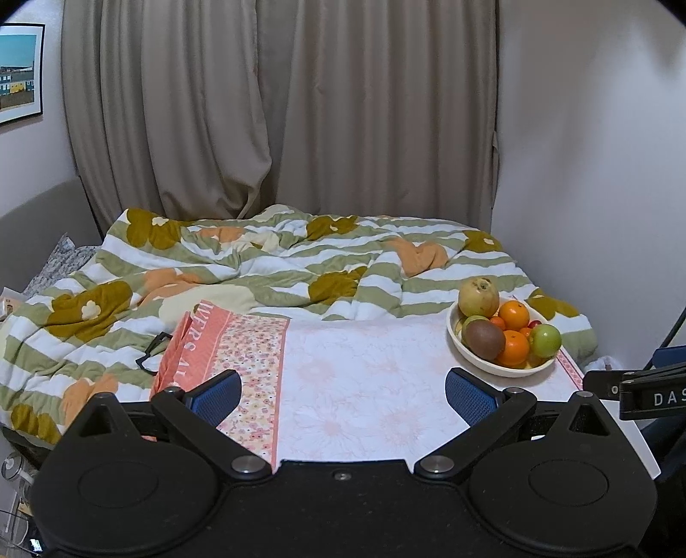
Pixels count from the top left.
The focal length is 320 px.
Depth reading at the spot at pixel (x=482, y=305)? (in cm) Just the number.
47.4

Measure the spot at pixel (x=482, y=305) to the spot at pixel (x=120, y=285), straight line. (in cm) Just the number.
102.9

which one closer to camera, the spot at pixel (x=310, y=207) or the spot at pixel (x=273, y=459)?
spot at pixel (x=273, y=459)

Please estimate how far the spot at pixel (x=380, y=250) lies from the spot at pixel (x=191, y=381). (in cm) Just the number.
83.1

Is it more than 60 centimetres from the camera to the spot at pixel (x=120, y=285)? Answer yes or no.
Yes.

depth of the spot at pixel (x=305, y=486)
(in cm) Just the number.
5.3

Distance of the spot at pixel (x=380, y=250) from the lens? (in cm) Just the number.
111.4

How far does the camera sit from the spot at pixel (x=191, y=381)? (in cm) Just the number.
42.1

